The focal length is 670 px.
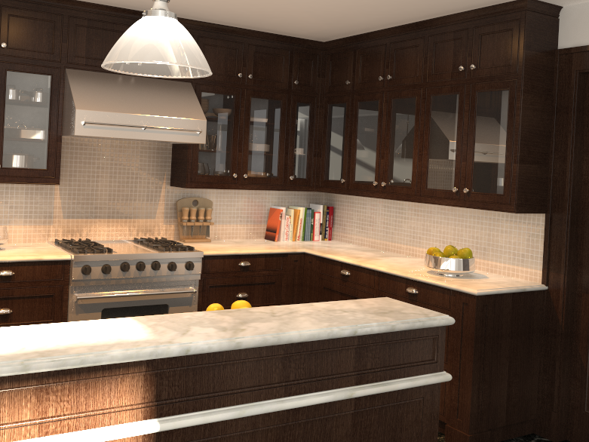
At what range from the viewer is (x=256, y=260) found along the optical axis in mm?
4983

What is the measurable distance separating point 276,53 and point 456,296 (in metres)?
2.45

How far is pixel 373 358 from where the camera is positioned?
6.84 ft

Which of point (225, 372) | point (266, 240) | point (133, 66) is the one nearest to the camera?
point (225, 372)

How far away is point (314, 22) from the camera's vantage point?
473 centimetres

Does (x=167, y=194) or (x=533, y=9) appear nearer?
(x=533, y=9)

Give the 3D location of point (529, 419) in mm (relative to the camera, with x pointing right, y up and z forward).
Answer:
(1403, -1185, 4189)

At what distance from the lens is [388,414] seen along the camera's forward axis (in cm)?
214

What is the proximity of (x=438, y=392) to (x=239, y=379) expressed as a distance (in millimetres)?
755

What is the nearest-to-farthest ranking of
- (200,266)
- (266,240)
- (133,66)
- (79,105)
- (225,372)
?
(225,372), (133,66), (79,105), (200,266), (266,240)

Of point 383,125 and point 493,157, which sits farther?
point 383,125

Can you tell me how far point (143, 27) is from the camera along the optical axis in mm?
1781

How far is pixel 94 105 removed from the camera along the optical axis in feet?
13.9

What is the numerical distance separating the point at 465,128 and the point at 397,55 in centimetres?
87

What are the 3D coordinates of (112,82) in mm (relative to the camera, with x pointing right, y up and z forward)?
(-1250, 950, 4466)

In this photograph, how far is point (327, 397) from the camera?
1.96m

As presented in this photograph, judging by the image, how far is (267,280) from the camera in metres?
5.06

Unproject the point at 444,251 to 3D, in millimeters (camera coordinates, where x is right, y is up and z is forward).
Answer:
(946, -189, 4295)

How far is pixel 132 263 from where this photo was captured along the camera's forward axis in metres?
4.39

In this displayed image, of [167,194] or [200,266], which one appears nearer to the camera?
[200,266]

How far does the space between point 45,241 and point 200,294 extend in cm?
117

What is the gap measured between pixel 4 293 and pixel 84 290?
1.59 ft

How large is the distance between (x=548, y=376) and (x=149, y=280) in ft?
8.41
